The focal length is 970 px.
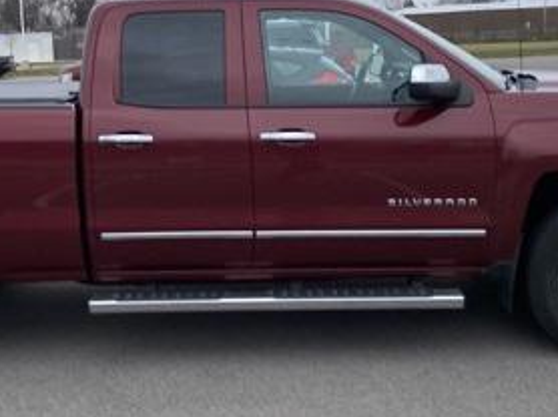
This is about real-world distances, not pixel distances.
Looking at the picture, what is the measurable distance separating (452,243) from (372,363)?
711 millimetres

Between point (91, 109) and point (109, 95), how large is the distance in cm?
11

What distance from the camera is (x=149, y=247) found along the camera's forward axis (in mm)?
4723

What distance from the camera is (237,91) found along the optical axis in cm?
467

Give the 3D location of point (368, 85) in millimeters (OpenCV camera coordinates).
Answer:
(438, -605, 4724)

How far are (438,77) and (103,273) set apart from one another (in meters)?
1.90

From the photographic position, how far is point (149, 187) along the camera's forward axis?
15.2 ft

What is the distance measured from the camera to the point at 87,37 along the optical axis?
15.8 ft

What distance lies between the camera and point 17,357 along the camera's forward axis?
5.01 meters

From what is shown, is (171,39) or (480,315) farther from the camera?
(480,315)

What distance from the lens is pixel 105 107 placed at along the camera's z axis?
4644 millimetres

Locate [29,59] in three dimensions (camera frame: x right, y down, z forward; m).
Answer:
(-15.91, -9.49, 60.43)

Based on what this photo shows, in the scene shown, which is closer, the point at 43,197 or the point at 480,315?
the point at 43,197

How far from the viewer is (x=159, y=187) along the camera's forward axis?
464 cm

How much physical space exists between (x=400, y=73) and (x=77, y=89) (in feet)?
5.90

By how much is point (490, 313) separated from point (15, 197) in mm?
2745

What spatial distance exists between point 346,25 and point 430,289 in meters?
1.38

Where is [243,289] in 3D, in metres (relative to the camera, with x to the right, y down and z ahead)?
(-0.18, 0.40, 4.86)

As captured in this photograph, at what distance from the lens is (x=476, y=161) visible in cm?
467

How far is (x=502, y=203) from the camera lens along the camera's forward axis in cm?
471

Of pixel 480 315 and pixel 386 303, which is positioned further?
pixel 480 315
